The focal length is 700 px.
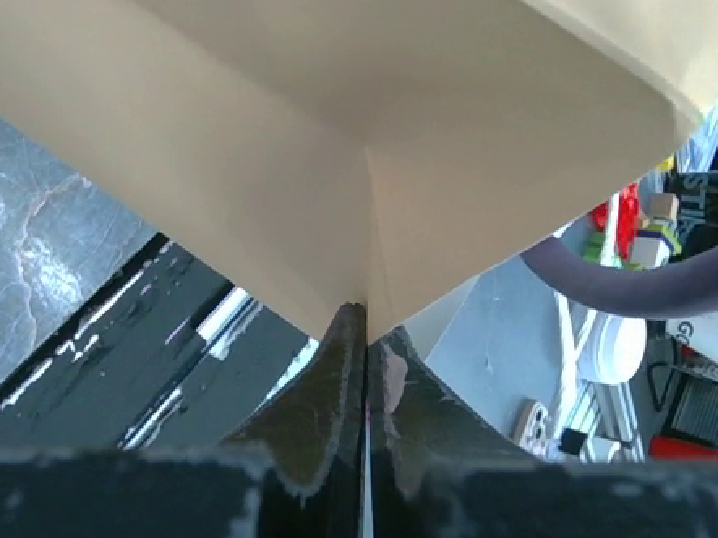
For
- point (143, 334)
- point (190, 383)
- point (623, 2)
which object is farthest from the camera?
point (190, 383)

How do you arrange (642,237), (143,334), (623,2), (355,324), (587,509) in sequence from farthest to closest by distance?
(642,237), (143,334), (355,324), (623,2), (587,509)

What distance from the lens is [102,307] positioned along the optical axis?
1.068ft

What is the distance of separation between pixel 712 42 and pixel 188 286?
0.313 meters

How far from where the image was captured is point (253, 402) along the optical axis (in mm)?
401

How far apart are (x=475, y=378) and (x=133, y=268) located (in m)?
0.355

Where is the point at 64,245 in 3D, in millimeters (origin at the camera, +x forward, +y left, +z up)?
(305, 128, 10)

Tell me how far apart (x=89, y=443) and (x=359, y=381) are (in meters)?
0.265

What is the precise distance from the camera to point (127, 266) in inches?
13.05

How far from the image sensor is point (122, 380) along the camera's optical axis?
33.6 centimetres

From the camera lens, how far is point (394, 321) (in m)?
0.125

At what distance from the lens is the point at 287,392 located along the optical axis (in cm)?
9.5

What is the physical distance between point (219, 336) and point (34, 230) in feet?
0.380

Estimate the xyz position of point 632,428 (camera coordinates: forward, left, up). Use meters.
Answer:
(0.887, -0.346, -0.201)

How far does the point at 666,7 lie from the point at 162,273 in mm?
304

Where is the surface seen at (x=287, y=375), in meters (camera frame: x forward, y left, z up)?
(0.419, 0.042, -0.062)

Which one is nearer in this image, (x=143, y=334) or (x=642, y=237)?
(x=143, y=334)

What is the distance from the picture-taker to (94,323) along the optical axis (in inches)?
12.69

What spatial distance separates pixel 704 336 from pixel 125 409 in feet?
2.432

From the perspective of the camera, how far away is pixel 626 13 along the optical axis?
0.242ft

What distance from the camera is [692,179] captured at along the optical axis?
94.2cm

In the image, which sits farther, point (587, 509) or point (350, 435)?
point (350, 435)

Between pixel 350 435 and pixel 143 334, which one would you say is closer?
pixel 350 435
